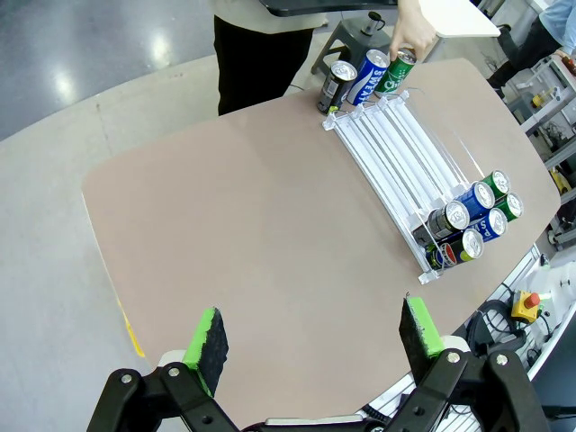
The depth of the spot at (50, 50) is 155 centimeters.
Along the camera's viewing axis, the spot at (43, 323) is 110 centimeters out.
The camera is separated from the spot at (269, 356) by 49 centimeters.
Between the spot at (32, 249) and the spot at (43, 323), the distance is 35 centimeters.
